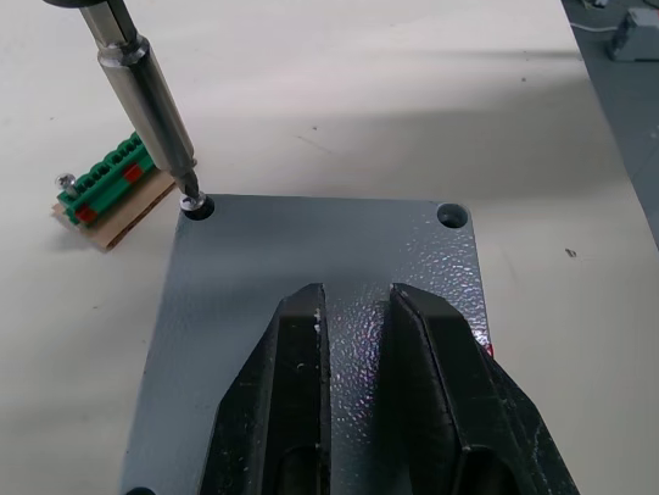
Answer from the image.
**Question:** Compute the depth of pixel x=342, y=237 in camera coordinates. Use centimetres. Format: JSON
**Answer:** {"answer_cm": 11.2}

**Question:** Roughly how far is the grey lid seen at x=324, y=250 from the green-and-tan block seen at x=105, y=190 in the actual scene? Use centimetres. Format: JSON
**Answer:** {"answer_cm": 10.4}

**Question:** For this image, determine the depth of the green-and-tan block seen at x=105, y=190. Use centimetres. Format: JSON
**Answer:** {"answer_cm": 17.2}

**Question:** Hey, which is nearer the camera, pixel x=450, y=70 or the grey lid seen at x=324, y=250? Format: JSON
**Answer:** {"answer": "grey lid seen at x=324, y=250"}

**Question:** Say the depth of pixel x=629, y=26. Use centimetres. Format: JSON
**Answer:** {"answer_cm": 133.0}

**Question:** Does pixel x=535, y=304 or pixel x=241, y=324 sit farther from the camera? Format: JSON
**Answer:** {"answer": "pixel x=535, y=304"}

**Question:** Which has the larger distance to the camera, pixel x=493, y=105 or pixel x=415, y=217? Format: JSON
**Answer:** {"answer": "pixel x=493, y=105"}

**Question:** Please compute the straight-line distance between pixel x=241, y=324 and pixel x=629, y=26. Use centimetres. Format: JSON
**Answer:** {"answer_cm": 160.8}

